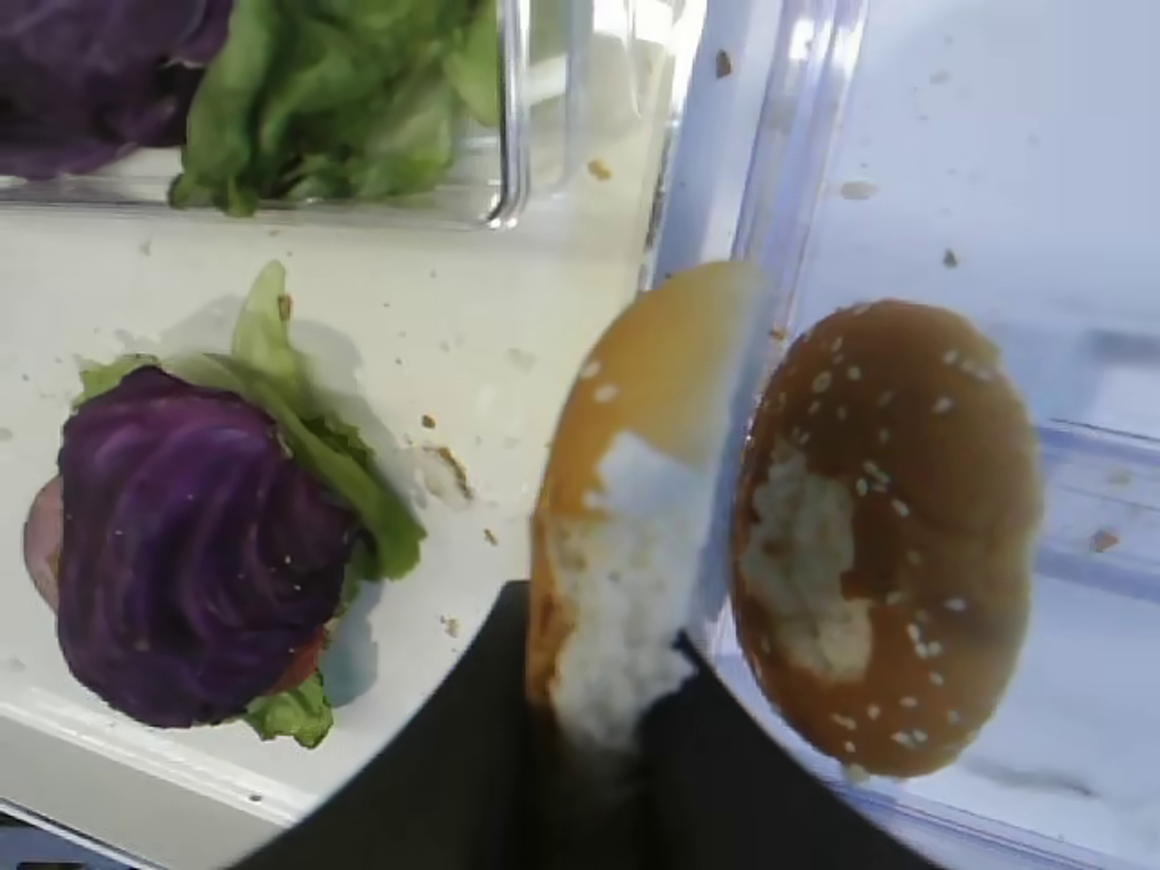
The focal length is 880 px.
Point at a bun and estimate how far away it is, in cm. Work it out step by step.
Position in the image: (889, 508)
Edges: (855, 769), (912, 305)
Apparent size = √((912 - 855)² + (769 - 305)²) = 467 px
Real size ≈ 8.2 cm
Depth = focal length × real size / apparent size = 880 × 8.2 / 467 = 15.5 cm
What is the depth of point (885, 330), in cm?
15.3
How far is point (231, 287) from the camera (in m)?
0.253
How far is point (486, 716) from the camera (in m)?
0.084
